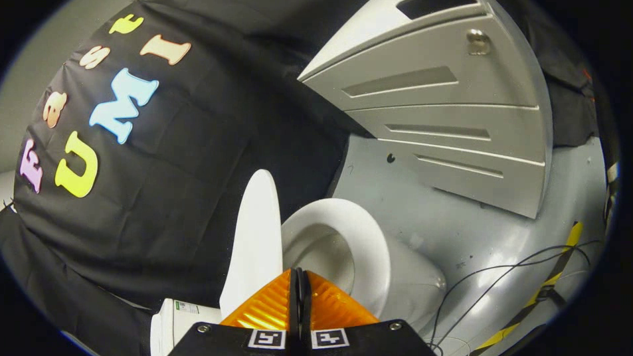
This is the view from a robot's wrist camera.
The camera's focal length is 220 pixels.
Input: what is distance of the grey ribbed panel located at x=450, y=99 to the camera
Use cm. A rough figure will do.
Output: 21 centimetres
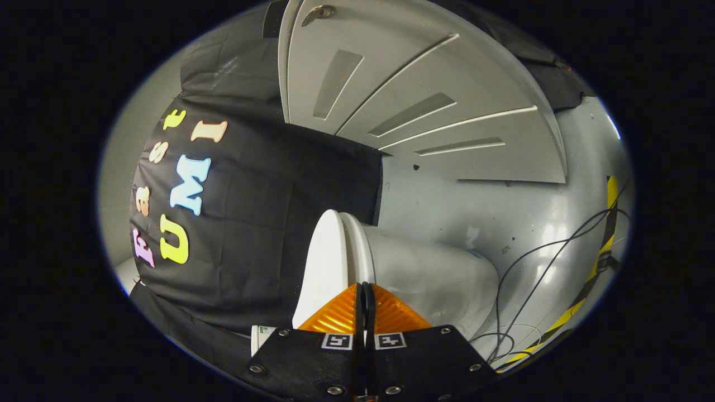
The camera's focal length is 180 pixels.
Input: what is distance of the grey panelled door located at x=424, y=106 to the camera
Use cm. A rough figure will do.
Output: 18 centimetres
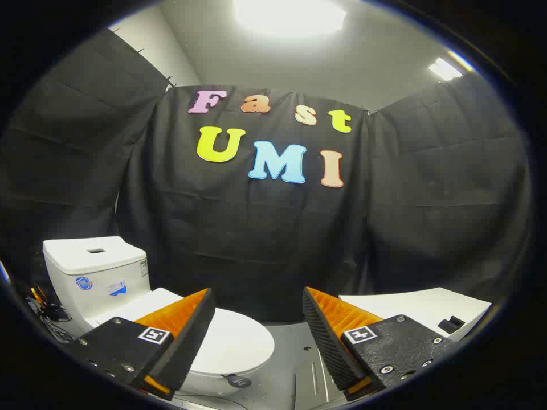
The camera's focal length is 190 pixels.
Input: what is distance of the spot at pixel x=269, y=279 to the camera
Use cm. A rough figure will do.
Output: 108 centimetres
